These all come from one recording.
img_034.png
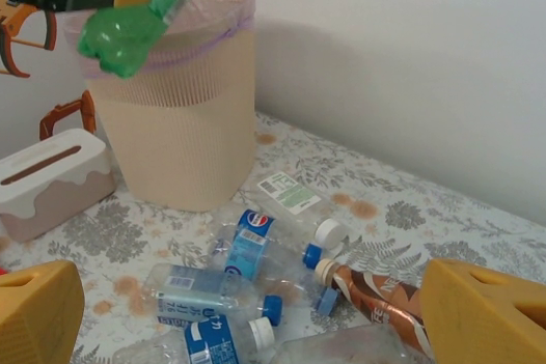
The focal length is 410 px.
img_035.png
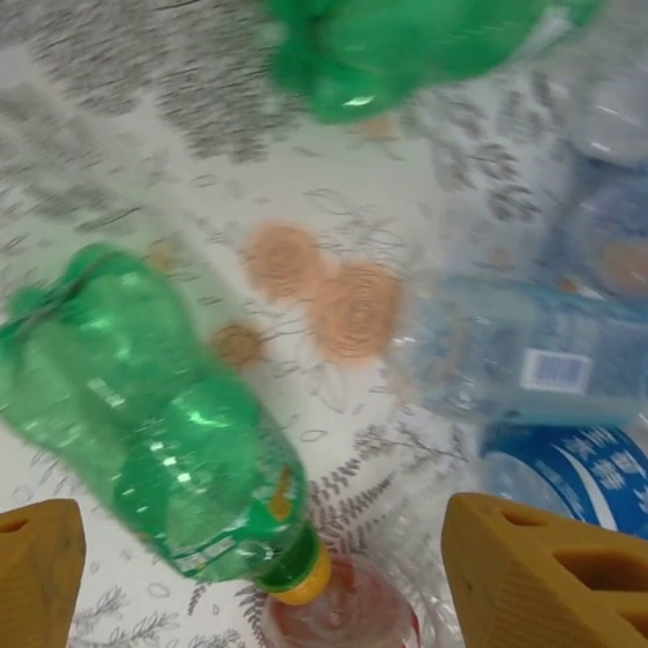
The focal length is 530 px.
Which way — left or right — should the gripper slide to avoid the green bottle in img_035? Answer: Right.
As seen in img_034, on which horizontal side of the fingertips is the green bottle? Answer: Left.
